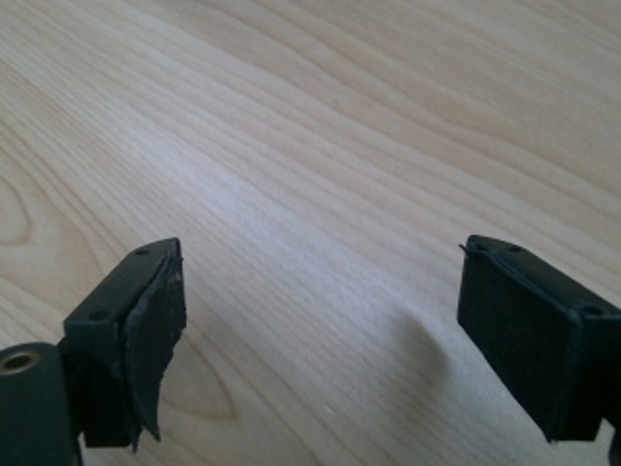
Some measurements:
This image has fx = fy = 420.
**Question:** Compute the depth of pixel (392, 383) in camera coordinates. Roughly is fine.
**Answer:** 109 mm

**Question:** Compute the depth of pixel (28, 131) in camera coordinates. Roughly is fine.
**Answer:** 133 mm

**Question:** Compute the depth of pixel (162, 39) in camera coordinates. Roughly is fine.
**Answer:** 161 mm

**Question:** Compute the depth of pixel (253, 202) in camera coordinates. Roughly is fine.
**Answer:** 130 mm

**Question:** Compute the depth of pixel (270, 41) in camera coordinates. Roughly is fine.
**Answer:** 167 mm

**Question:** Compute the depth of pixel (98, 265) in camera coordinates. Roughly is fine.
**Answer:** 114 mm

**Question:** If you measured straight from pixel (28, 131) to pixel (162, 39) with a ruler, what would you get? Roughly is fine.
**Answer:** 62 mm

